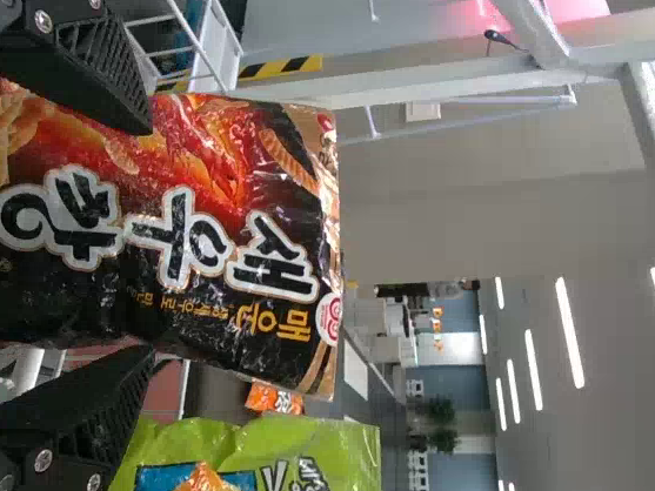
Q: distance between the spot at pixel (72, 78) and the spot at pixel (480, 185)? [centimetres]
143.1 cm

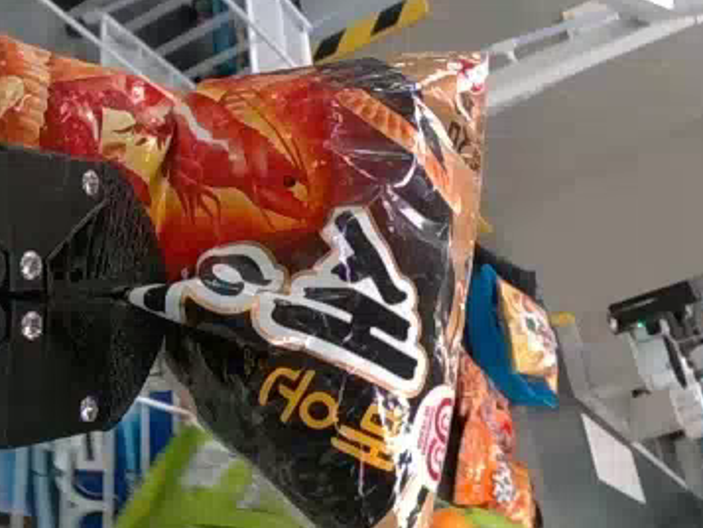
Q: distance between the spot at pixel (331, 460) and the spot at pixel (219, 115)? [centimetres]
10.2 cm

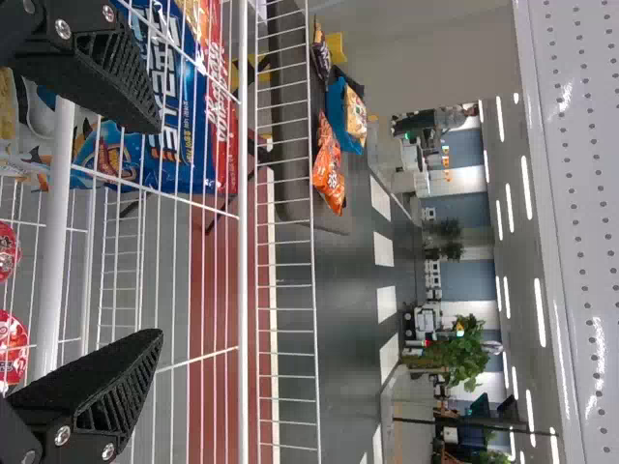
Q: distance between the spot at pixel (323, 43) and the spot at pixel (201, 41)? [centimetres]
103.3 cm

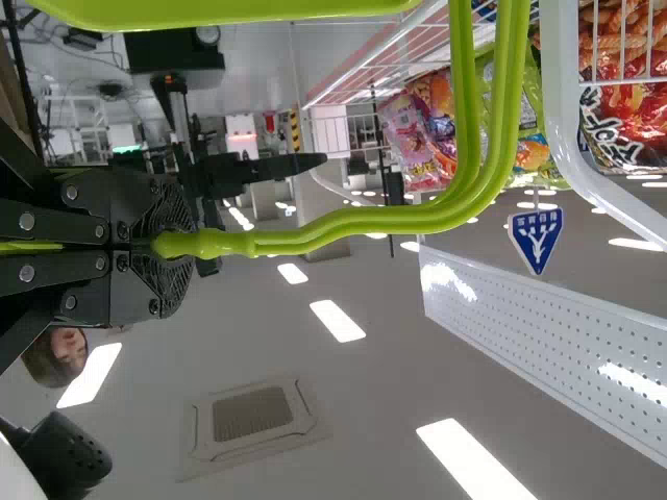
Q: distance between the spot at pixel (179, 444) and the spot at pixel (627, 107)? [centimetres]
291.9 cm

